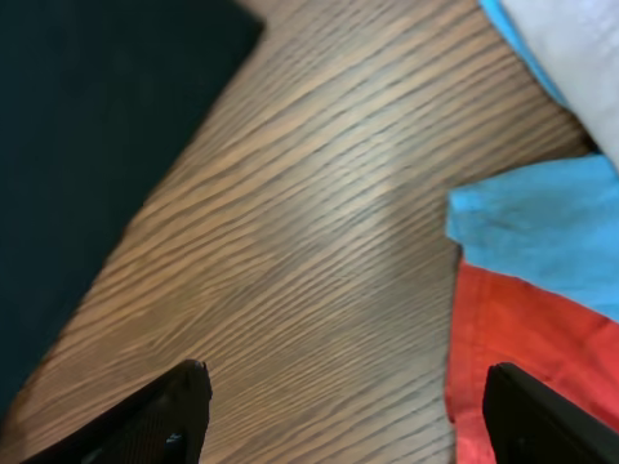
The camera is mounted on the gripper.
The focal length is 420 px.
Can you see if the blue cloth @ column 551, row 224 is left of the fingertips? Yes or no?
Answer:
no
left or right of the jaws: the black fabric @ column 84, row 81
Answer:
left
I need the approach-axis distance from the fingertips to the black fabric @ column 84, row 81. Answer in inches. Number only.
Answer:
7.3
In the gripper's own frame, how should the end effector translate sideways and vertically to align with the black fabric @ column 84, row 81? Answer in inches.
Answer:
6.1 left, then 1.9 up
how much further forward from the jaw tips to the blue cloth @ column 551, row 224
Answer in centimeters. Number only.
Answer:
11.1
